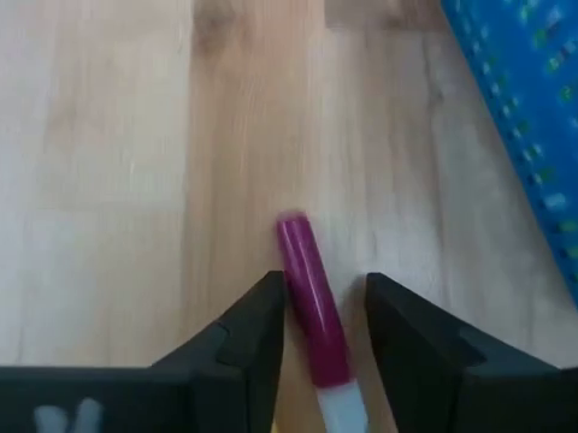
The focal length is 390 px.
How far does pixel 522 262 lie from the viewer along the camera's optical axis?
0.373ft

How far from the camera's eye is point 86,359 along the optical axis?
0.353 feet

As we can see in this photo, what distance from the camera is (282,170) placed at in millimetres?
119

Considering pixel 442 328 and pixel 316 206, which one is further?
pixel 316 206

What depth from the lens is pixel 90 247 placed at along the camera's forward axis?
0.114 meters

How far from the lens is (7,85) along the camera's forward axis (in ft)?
0.404

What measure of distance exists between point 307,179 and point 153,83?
2.28 inches

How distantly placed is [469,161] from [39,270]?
5.18 inches

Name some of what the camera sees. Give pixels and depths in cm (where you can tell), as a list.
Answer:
- blue mesh basket (576,156)
- wooden table (70,181): 11.7 cm
- magenta-capped marker (312,315): 10.5 cm

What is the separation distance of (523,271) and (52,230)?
13.9 cm

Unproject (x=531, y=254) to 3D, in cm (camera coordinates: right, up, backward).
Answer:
(7.1, -1.1, -11.4)

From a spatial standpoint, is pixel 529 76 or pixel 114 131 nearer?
pixel 529 76

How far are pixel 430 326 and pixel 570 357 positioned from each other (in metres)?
0.067

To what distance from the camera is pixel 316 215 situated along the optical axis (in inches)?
4.56

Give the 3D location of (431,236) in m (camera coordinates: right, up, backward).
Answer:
(0.042, -0.006, -0.115)

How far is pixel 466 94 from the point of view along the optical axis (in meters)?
0.124

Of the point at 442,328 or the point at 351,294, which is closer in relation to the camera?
the point at 442,328

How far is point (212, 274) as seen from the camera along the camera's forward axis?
0.112 m
